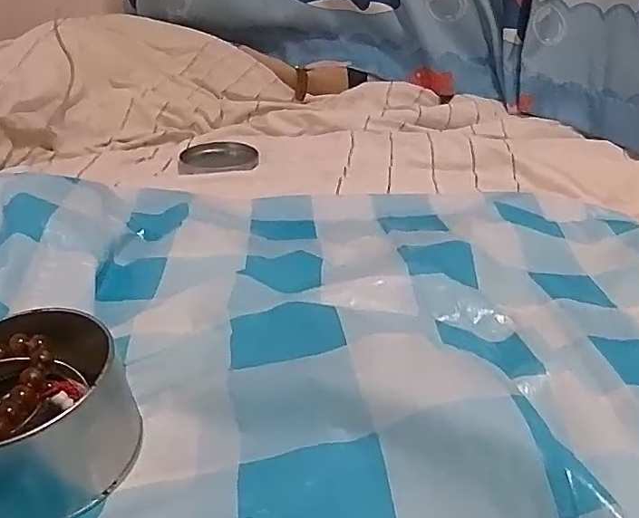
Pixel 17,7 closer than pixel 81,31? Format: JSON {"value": false}
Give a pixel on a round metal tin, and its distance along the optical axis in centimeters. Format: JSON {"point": [31, 465], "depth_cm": 17}
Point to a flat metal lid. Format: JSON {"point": [218, 158]}
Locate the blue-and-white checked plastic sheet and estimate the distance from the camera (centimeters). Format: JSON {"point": [312, 483], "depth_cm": 19}
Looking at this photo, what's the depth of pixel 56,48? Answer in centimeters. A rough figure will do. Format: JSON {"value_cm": 82}
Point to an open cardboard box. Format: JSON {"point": null}
